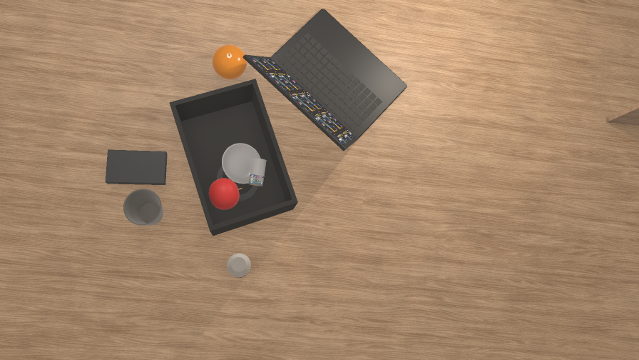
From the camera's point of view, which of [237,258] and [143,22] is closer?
[237,258]

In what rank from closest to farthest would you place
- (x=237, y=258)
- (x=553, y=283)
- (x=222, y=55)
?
(x=237, y=258), (x=222, y=55), (x=553, y=283)

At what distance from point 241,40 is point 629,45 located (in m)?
1.098

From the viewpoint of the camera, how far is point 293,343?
48.10 inches

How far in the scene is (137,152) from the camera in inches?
48.53

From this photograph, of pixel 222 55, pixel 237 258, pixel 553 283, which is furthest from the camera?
pixel 553 283

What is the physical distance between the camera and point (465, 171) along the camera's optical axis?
1363 millimetres

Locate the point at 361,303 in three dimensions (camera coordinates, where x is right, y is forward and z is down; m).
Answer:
(0.100, 1.261, 0.294)

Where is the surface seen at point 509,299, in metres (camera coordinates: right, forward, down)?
(0.474, 1.314, 0.298)

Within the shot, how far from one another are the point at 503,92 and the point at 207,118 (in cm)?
78.6

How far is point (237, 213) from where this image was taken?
125.8 centimetres

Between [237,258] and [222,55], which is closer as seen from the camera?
[237,258]

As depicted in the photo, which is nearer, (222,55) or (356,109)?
(222,55)

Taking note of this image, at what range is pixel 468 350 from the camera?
1.276 meters

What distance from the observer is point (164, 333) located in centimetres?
118.7

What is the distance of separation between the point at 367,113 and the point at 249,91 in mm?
307

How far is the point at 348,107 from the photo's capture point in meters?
1.339

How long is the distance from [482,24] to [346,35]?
0.390 metres

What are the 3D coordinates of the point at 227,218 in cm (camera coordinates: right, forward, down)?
(-21.8, 125.2, 9.2)

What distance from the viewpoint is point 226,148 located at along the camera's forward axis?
128.4cm

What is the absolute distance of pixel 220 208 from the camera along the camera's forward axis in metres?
1.186

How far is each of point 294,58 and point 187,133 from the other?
32.8 cm

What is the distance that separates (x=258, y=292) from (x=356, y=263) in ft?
0.804
